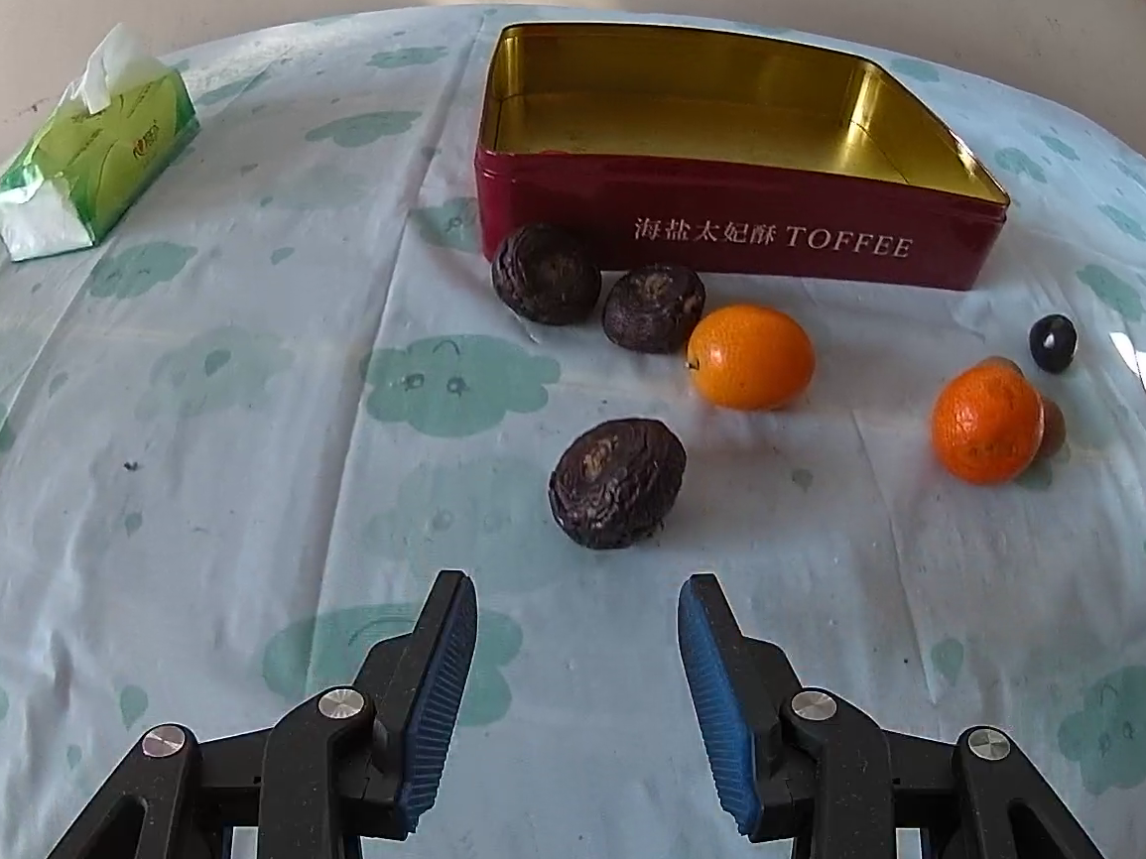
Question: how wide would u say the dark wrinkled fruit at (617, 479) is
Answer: About 32 millimetres

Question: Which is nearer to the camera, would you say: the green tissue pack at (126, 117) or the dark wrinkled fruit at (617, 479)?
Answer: The dark wrinkled fruit

